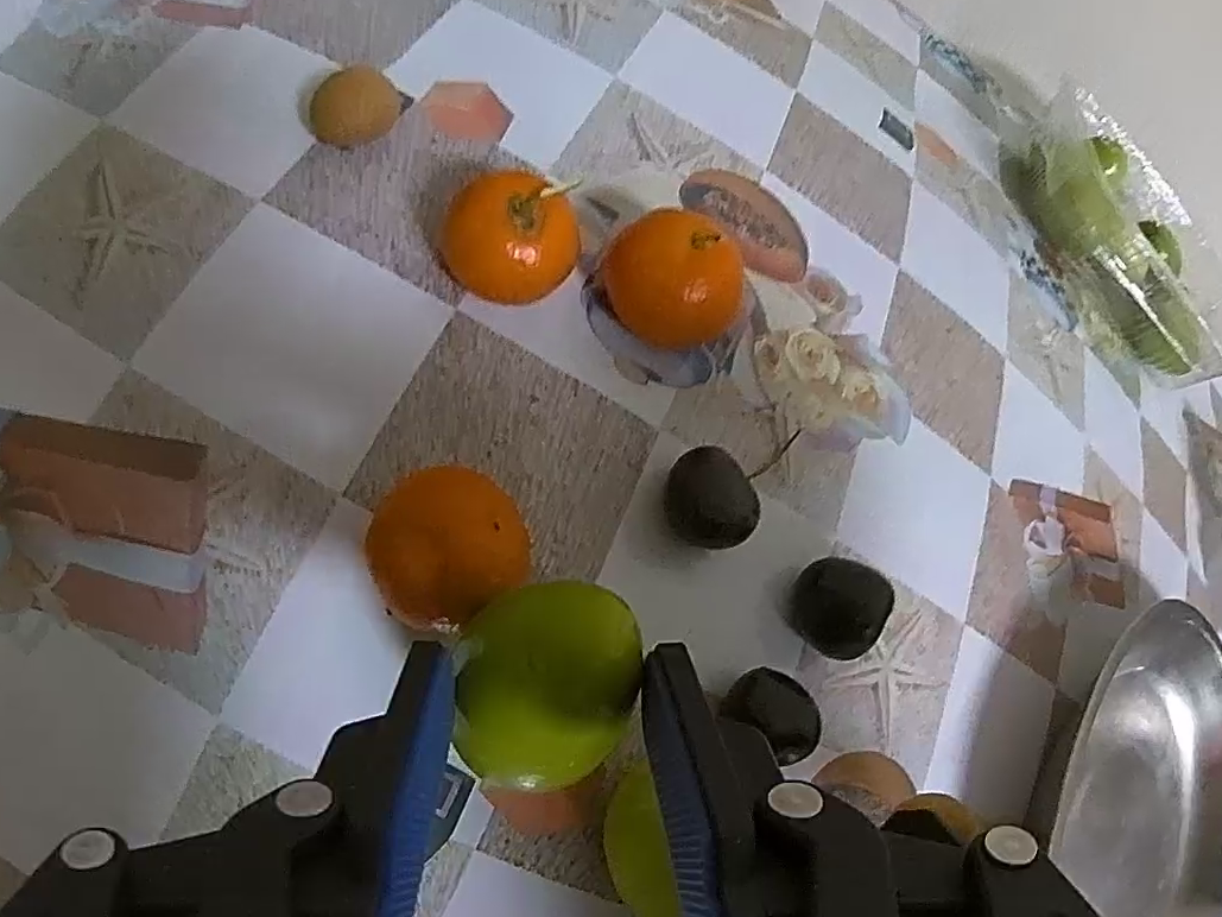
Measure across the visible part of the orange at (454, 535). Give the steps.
Actual span: about 3.5 cm
Endpoints: (377, 586), (512, 498)
Apparent span = sqrt((512 - 377)^2 + (586 - 498)^2) = 161 px
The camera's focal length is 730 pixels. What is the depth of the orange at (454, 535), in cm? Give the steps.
Distance from the camera = focal length * actual span / apparent span = 730 * 3.5 / 161 = 15.9 cm
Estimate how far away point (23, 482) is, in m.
0.147
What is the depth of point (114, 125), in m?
0.181
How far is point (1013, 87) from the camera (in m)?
0.369
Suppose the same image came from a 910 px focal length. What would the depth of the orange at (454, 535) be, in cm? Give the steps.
Distance from the camera = focal length * actual span / apparent span = 910 * 3.5 / 161 = 19.8 cm
